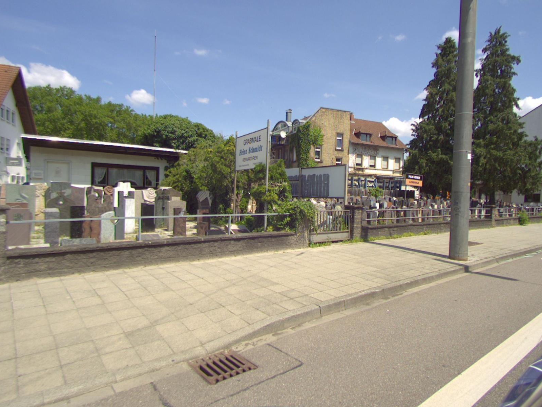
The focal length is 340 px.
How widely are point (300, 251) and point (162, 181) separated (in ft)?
32.0

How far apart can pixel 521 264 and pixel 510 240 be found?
416cm

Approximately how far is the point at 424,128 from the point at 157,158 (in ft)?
87.2

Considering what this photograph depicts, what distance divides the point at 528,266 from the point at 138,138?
18941 mm

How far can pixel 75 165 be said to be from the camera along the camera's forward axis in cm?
1487

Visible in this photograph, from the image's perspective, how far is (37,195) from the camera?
10.1 m

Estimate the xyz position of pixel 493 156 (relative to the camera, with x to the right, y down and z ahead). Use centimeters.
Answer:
(1791, -362, 2708)

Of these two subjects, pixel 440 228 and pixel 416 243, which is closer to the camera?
pixel 416 243

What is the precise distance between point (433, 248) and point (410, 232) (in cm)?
238

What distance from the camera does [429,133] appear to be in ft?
104

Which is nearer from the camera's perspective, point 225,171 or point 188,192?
point 225,171

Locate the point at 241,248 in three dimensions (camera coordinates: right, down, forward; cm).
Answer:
(-63, 92, 719)

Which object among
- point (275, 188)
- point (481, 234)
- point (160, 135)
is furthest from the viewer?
point (160, 135)

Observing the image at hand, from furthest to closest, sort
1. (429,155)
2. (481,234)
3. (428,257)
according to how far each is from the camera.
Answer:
(429,155) → (481,234) → (428,257)

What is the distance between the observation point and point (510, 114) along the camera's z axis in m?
27.0

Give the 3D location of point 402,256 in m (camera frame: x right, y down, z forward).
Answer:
(3.05, 1.19, 7.80)

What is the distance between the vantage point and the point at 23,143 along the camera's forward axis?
14571 mm

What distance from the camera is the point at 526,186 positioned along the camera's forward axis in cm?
2783

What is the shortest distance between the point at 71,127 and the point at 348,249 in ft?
264

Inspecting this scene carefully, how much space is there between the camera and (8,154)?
30671 millimetres

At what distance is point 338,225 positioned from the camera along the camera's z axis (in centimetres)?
950

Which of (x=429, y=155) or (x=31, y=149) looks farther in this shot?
(x=429, y=155)

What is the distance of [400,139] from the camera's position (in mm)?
49145
